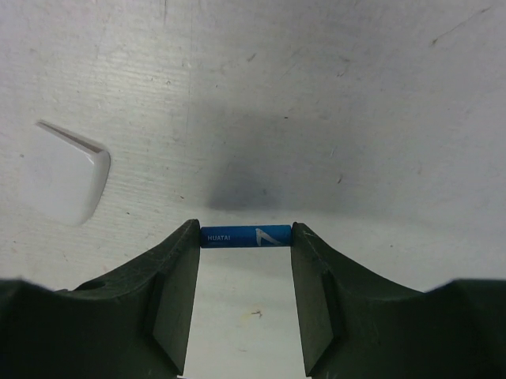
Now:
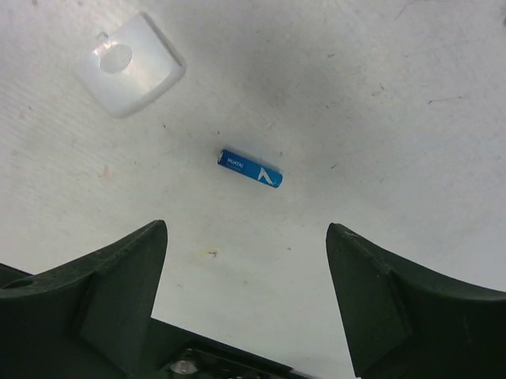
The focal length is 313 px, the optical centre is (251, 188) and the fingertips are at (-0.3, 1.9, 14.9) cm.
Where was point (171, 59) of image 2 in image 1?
[85, 152]
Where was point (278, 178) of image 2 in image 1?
[284, 230]
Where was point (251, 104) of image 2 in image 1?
[196, 155]
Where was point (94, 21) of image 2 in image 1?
[8, 148]
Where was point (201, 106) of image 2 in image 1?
[148, 180]
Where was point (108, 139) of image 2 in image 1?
[89, 243]
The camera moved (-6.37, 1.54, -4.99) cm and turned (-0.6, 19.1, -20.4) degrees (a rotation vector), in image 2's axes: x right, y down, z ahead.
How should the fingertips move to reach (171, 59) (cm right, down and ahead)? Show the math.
In image 1: (85, 152)
Lens distortion: small
With the camera's turn undone = (85, 152) rotated by (0.6, -19.1, 20.4) degrees = (-49, 45)
Disparity in x = -49 - 171 = -220 px
Pixels from centre = -49 - 251 = -300 px
Depth = (focal length · move right - pixels from centre · move ahead) / disparity = (313 · (-6.37) - (-300) · (-4.99)) / (-220) = (-1993.81 - 1497) / (-220) = -3490.81 / (-220) = 15.9 cm
Right of the camera = (x - centre x) · depth / focal length = (171 - 251) · 15.9 / 313 = -4.1 cm
Down from the camera = (y - centre y) · depth / focal length = (59 - 188) · 15.9 / 313 = -6.6 cm
From the fingertips = (right, down, depth) - fingertips = (-4.1, -6.6, 15.9) - (-0.3, 1.9, 14.9) = (-3.8, -8.5, 1.0) cm
Is that point where the fingertips would close? no
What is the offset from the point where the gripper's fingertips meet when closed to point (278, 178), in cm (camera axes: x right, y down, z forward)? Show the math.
In image 1: (284, 230)
Lens distortion: small
With the camera's turn undone = (284, 230) rotated by (0.6, -19.1, 20.4) degrees = (164, 218)
Disparity in x = 164 - 278 = -114 px
Pixels from centre = 164 - 251 = -87 px
Depth = (focal length · move right - pixels from centre · move ahead) / disparity = (313 · (-6.37) - (-87) · (-4.99)) / (-114) = (-1993.81 - 434.13) / (-114) = -2427.94 / (-114) = 21.3 cm
Right of the camera = (x - centre x) · depth / focal length = (278 - 251) · 21.3 / 313 = 1.8 cm
Down from the camera = (y - centre y) · depth / focal length = (178 - 188) · 21.3 / 313 = -0.7 cm
From the fingertips = (right, down, depth) - fingertips = (1.8, -0.7, 21.3) - (-0.3, 1.9, 14.9) = (2.1, -2.6, 6.4) cm
Is that point where the fingertips would close? no
